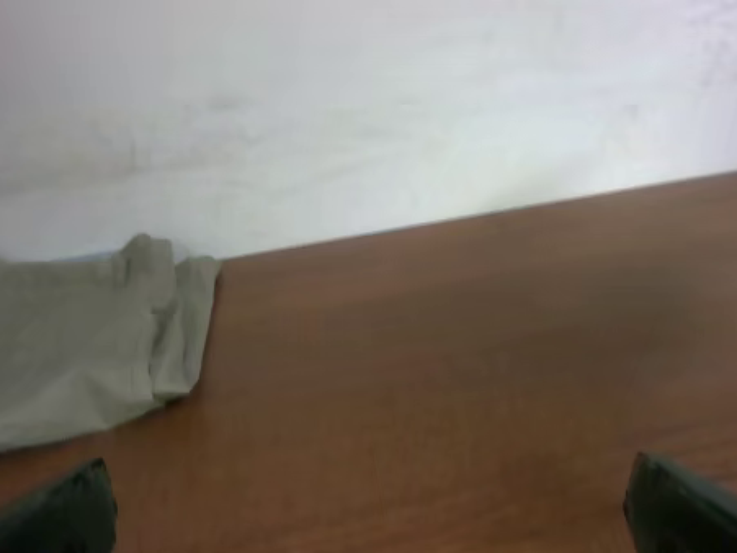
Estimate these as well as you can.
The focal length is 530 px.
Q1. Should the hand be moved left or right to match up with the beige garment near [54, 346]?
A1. left

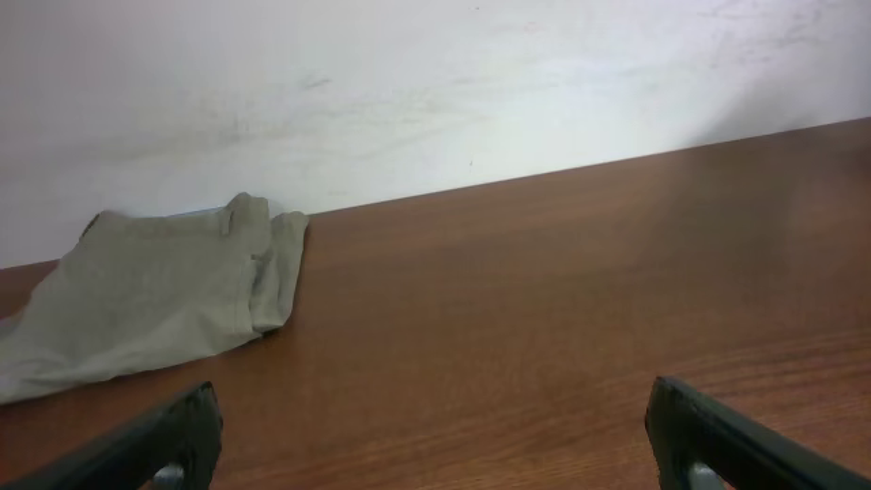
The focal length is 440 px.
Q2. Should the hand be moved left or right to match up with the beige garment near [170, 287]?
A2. left

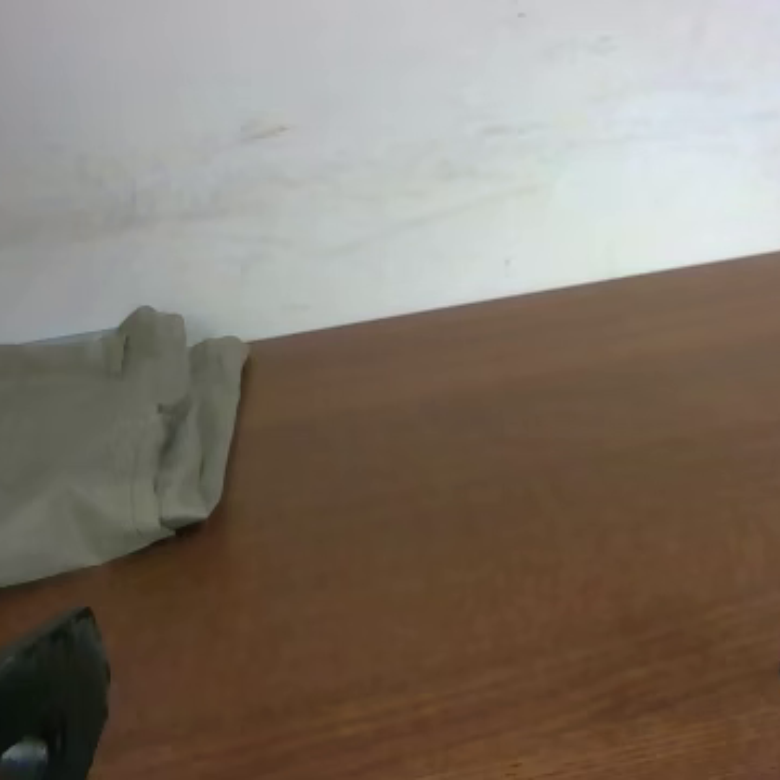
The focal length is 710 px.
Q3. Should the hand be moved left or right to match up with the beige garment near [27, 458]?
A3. left

